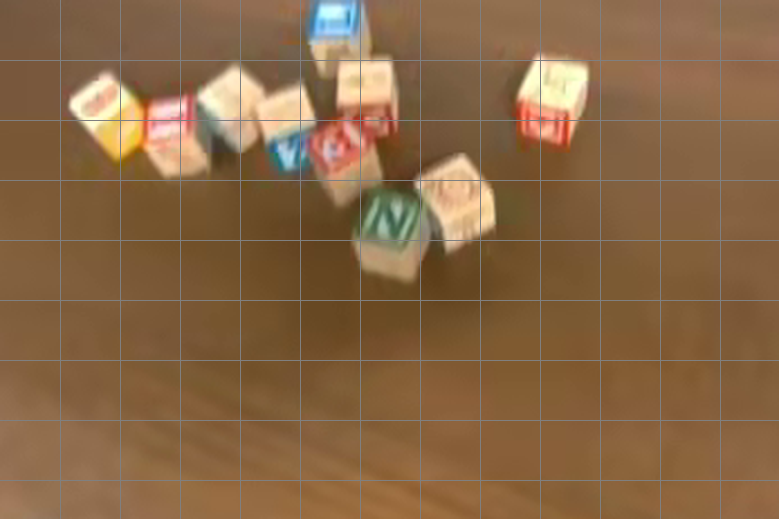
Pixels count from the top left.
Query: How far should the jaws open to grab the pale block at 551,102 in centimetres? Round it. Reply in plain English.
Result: Maybe 3cm.
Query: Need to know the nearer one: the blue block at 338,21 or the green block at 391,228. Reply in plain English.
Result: Pretty sure it's the green block.
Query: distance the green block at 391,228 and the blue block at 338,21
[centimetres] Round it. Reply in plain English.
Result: Roughly 15cm.
